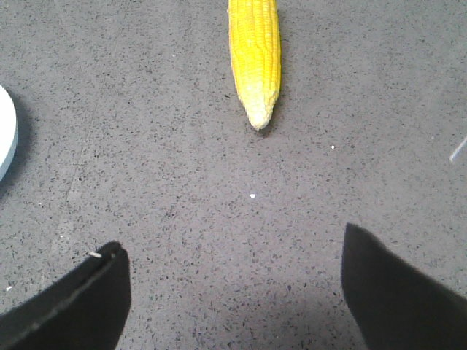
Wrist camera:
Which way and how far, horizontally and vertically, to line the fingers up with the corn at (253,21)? right: 1.6 cm, up: 8.0 cm
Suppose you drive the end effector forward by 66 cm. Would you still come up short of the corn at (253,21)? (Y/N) N
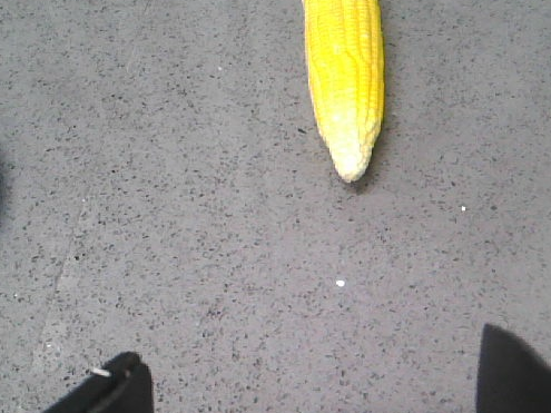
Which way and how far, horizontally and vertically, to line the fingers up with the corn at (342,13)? right: 1.6 cm, up: 8.1 cm
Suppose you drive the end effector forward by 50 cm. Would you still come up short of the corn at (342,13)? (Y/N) N
